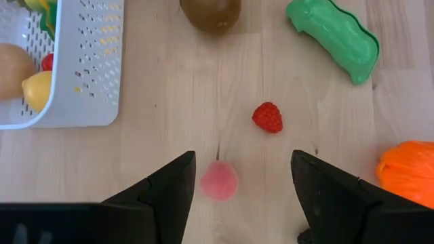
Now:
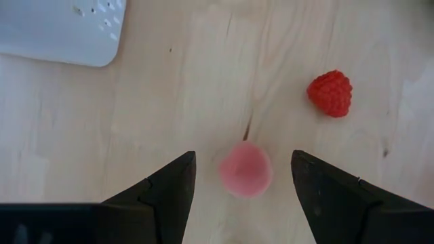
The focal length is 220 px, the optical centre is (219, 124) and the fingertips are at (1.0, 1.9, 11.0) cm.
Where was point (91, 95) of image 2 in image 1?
[102, 147]
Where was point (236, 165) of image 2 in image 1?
[212, 178]
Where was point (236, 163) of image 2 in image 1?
[212, 177]
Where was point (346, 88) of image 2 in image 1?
[274, 112]
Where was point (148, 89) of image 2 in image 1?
[143, 135]
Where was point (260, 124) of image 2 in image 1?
[226, 147]
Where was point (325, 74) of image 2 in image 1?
[260, 106]
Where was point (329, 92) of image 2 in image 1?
[263, 117]
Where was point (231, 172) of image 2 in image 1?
[209, 184]
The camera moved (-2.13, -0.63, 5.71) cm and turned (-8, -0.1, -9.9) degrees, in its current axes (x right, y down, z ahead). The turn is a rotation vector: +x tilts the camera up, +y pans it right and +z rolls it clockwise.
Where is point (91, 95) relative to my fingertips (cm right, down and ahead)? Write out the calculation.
In image 1: (102, 147)
Lens distortion: small
Without the rotation = (102, 147) rotated by (8, 0.1, 9.9) degrees = (103, 96)
Disparity in x = 103 - 91 = 12 px
Pixels from centre = 103 - 219 = -116 px
Depth = (focal length * move right - pixels from centre * move ahead) / disparity = (220 * (-2.13) - (-116) * 5.71) / 12 = (-468.6 - (-662.36)) / 12 = 193.76 / 12 = 16.1 cm
Right of the camera = (x - centre x) * depth / focal length = (91 - 219) * 16.1 / 220 = -9.4 cm
Down from the camera = (y - centre y) * depth / focal length = (95 - 124) * 16.1 / 220 = -2.1 cm
From the fingertips = (right, down, depth) - fingertips = (-9.4, -2.1, 16.1) - (1.0, 1.9, 11.0) = (-10.4, -4.0, 5.1) cm
Would the fingertips close on that exact spot? no
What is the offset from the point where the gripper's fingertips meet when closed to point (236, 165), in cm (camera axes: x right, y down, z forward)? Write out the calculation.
In image 1: (212, 178)
Lens distortion: small
Without the rotation = (212, 178) rotated by (8, 0.1, 9.9) degrees = (206, 145)
Disparity in x = 206 - 236 = -30 px
Pixels from centre = 206 - 219 = -13 px
Depth = (focal length * move right - pixels from centre * move ahead) / disparity = (220 * (-2.13) - (-13) * 5.71) / (-30) = (-468.6 - (-74.23)) / (-30) = -394.37 / (-30) = 13.1 cm
Right of the camera = (x - centre x) * depth / focal length = (236 - 219) * 13.1 / 220 = 1.0 cm
Down from the camera = (y - centre y) * depth / focal length = (165 - 124) * 13.1 / 220 = 2.4 cm
From the fingertips = (right, down, depth) - fingertips = (1.0, 2.4, 13.1) - (1.0, 1.9, 11.0) = (0.0, 0.5, 2.1) cm
Would the fingertips close on that exact spot? no
